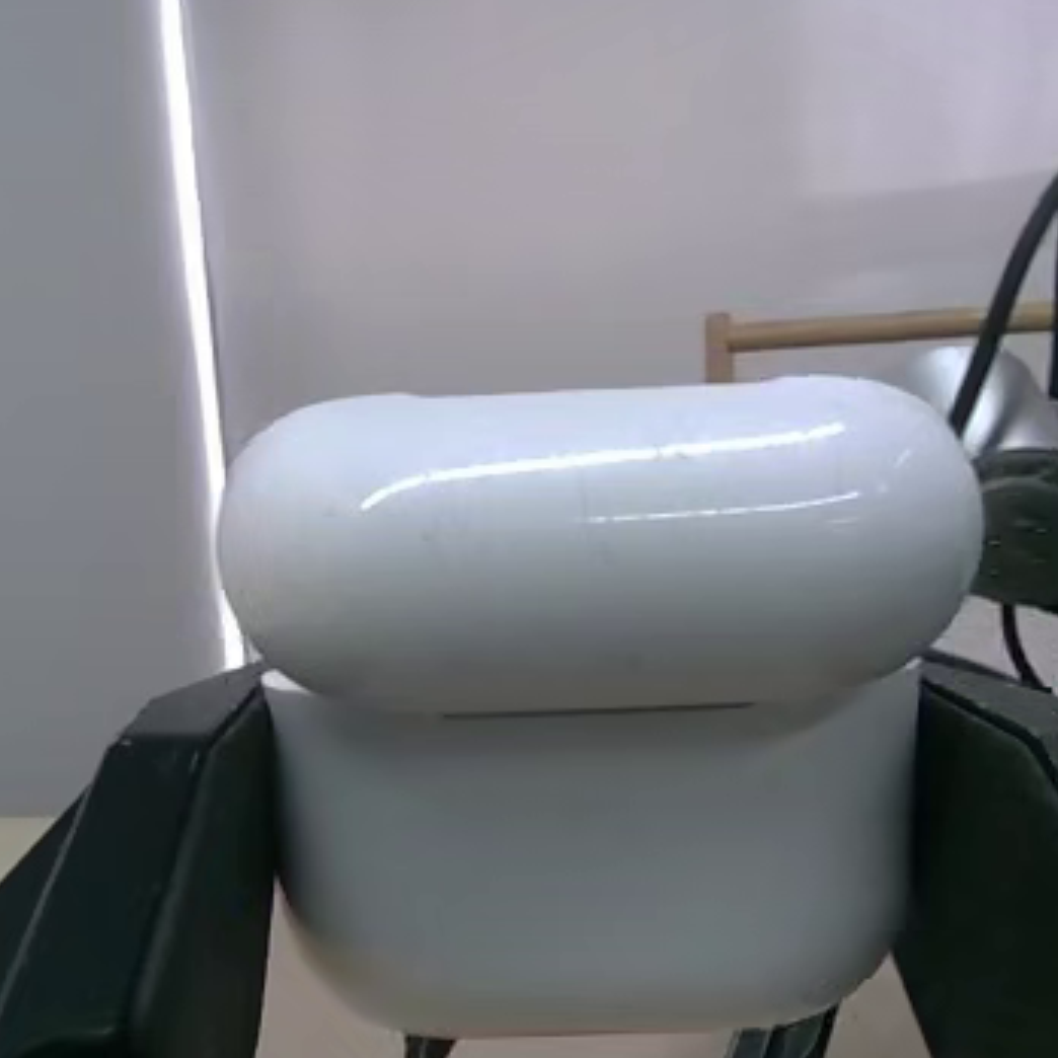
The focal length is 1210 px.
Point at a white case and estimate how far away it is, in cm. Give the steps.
Position in the image: (600, 725)
Endpoints: (275, 725), (916, 697)
Size in the image = sqrt((916 - 275)**2 + (725 - 697)**2) = 642 px
Actual size ~ 4.6 cm
Depth = focal length * actual size / size in the image = 1210 * 4.6 / 642 = 8.7 cm
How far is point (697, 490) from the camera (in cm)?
7.4
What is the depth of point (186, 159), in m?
1.008
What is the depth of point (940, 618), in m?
0.078
